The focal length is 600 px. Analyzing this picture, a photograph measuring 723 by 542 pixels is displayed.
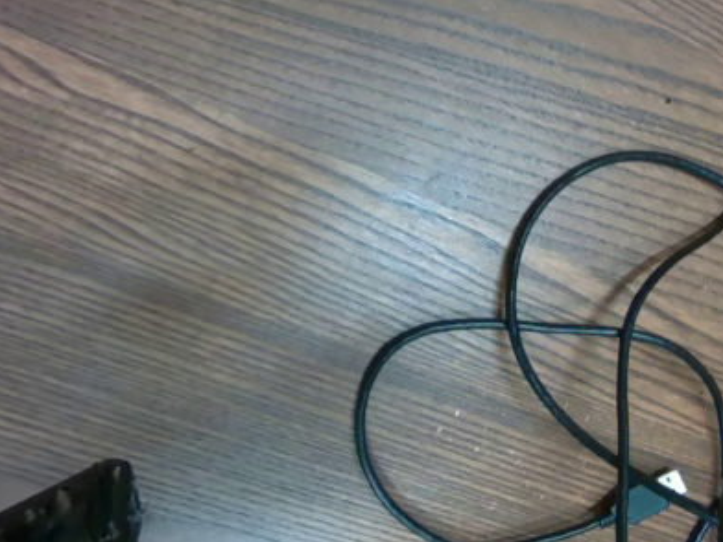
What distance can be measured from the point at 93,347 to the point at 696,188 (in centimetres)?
28.0

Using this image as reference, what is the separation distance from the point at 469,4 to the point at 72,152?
17.5cm

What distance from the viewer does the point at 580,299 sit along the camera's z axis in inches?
10.70

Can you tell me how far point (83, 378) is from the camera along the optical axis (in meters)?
0.251

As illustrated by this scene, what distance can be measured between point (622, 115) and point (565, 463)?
168mm

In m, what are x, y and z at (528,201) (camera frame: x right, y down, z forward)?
(0.077, -0.032, 0.268)

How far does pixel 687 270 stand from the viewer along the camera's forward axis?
0.277 m

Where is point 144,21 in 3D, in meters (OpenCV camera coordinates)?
(-0.084, -0.098, 0.250)

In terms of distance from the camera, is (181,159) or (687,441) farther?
(687,441)

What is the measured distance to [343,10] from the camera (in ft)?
0.845

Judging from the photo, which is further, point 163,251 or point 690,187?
point 690,187

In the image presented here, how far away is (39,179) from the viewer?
248 millimetres

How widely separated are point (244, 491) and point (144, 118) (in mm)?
158

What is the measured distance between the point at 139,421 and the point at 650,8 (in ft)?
0.963

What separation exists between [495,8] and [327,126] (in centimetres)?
9.3

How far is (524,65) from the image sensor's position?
266 mm

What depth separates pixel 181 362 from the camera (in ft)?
0.837

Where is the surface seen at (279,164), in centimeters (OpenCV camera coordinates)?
(-3.3, -4.4, 25.7)

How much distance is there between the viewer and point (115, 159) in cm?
25.0

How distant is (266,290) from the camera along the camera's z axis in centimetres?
25.8

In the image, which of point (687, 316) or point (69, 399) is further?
point (687, 316)
